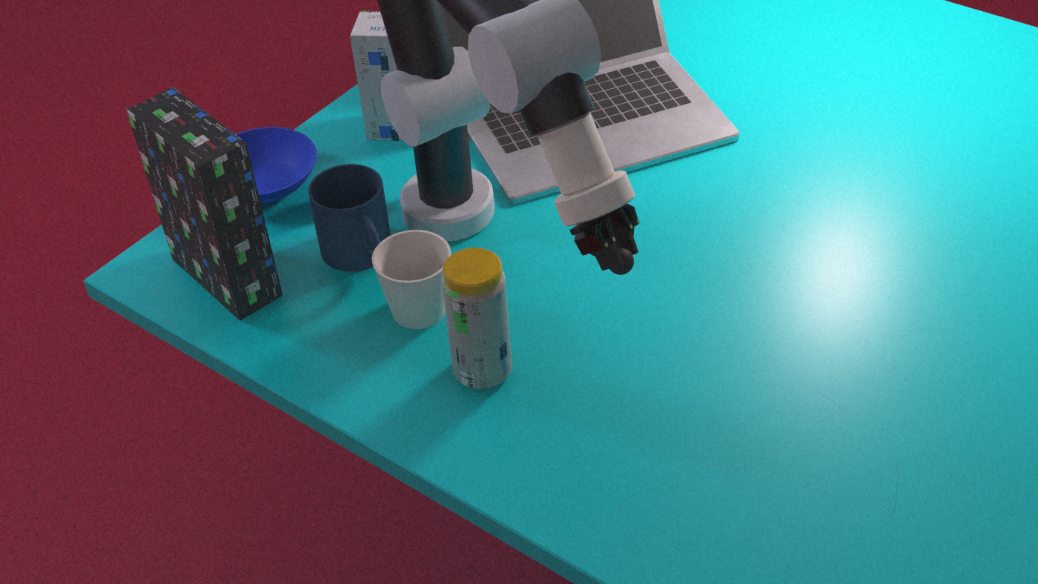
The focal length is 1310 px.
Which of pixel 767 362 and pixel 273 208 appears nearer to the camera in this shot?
pixel 767 362

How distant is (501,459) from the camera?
132.2 centimetres

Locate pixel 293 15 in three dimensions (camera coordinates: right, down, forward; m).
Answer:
(-0.538, -0.660, 3.125)

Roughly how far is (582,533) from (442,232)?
456mm

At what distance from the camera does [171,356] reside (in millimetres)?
2305

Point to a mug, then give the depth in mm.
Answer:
[351,226], 1494 mm

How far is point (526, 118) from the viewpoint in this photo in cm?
123.5

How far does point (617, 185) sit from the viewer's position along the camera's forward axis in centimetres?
123.3

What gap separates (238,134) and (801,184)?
718 mm

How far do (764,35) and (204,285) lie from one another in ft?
2.860

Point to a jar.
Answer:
[477, 317]

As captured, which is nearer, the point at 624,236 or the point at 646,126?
the point at 624,236

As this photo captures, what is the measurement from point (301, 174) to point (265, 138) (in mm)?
77

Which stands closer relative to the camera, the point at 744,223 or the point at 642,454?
the point at 642,454

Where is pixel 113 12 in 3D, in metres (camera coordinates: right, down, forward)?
(-0.984, -0.678, 3.177)

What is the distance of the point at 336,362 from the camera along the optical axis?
1.433 m

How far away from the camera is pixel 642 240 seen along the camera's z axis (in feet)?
5.104

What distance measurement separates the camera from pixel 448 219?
1.548 metres

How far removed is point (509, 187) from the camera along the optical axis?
1.622 metres
